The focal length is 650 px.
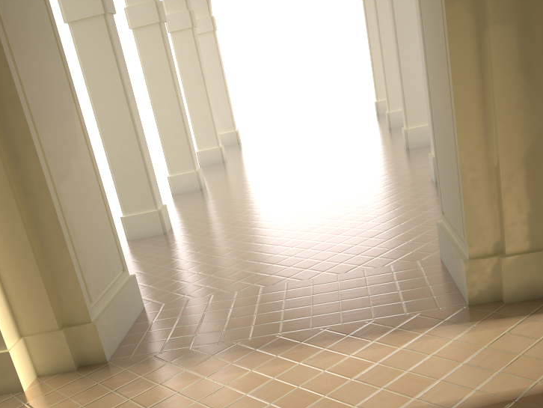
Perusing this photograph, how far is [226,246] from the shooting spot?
31.9 feet

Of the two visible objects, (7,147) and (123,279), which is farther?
(123,279)

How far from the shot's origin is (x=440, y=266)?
7100mm

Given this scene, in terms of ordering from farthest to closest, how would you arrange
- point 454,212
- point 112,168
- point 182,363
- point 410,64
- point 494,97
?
1. point 410,64
2. point 112,168
3. point 454,212
4. point 182,363
5. point 494,97

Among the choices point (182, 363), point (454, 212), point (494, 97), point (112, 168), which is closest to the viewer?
point (494, 97)

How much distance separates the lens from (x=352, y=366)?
5.20 metres

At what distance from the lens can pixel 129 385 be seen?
5.68 metres

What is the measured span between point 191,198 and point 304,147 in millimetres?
5014

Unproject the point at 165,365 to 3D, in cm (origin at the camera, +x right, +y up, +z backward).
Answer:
(-99, -149, -594)

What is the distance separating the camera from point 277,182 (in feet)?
46.2

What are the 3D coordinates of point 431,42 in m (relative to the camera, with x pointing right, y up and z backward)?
(1.46, 1.45, -6.36)

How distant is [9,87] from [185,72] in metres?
12.9

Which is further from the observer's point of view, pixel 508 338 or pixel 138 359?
pixel 138 359

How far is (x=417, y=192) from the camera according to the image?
1060 centimetres

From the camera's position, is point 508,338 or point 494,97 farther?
point 494,97

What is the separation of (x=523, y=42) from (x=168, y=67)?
10.3 m

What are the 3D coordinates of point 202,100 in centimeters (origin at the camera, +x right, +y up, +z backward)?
(-190, 277, -1862)

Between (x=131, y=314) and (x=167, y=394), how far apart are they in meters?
2.06

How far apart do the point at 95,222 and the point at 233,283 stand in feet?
6.20

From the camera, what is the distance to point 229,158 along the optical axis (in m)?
19.5

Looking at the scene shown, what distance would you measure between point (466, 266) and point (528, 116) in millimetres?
1337

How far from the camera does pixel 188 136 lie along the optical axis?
15050 millimetres

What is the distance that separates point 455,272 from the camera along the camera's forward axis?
646 centimetres
